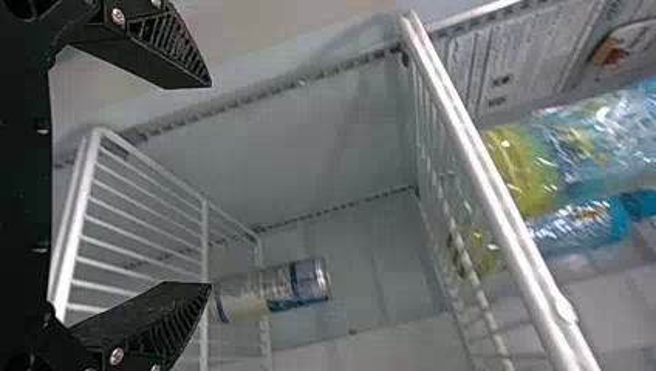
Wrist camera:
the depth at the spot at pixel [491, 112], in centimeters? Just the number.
40.3

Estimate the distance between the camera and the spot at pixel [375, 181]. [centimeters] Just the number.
50.1

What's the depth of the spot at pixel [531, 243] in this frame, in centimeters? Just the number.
15.6

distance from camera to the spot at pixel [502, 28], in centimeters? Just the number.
29.6

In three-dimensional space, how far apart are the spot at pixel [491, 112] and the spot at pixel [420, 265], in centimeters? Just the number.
24.6

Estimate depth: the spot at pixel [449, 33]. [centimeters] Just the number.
28.8

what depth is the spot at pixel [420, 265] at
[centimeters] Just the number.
51.5

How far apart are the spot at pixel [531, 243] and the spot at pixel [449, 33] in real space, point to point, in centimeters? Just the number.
20.7

